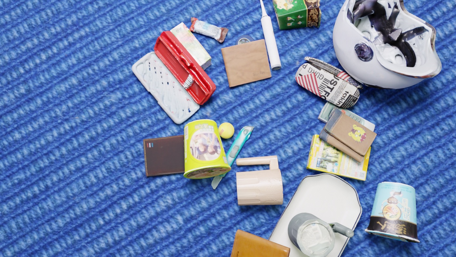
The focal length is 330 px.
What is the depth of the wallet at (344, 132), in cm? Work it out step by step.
Endpoints: (326, 122), (369, 148)
Physical span ≈ 11.9 cm
Span in pixels = √((369 - 326)² + (148 - 122)²) = 50 px
Depth = focal length × physical span / span in pixels = 330 × 11.9 / 50 = 78.5 cm
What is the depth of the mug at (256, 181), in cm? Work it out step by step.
Endpoints: (259, 156), (259, 205)
Physical span ≈ 11.6 cm
Span in pixels = 205 - 156 = 49 px
Depth = focal length × physical span / span in pixels = 330 × 11.6 / 49 = 78.1 cm
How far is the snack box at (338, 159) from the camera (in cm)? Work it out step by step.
Endpoints: (309, 150), (368, 164)
Physical span ≈ 14.8 cm
Span in pixels = √((368 - 309)² + (164 - 150)²) = 61 px
Depth = focal length × physical span / span in pixels = 330 × 14.8 / 61 = 80.1 cm
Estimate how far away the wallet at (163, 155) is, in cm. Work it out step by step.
Endpoints: (163, 137), (163, 175)
Physical span ≈ 9.4 cm
Span in pixels = 175 - 137 = 38 px
Depth = focal length × physical span / span in pixels = 330 × 9.4 / 38 = 81.6 cm
